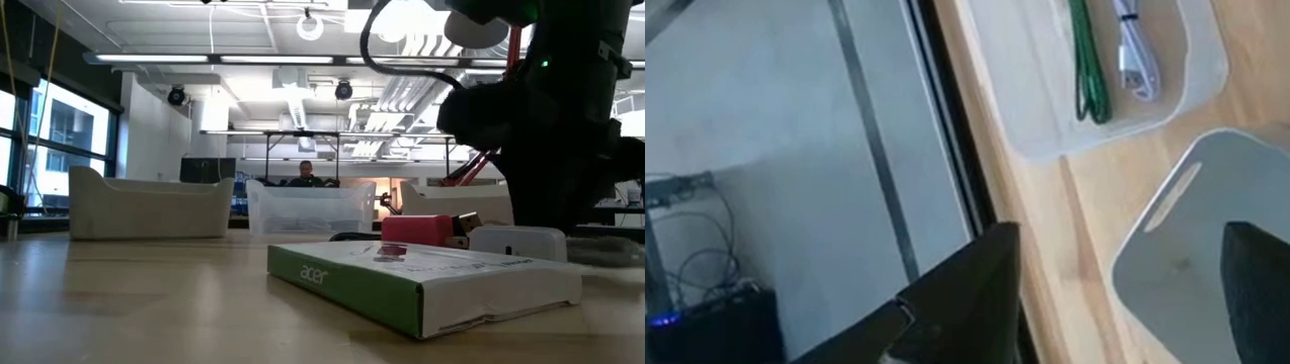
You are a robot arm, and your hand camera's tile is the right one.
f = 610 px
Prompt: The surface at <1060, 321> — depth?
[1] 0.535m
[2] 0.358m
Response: [1]

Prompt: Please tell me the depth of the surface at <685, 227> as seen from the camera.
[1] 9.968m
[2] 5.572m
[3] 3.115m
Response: [3]

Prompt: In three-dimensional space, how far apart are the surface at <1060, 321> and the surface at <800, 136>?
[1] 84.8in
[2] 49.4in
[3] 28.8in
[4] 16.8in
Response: [1]

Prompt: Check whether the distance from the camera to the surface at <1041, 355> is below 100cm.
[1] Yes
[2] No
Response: [1]

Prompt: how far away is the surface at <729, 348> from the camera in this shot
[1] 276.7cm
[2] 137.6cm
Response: [1]

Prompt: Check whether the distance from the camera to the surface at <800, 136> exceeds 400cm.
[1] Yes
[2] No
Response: [2]

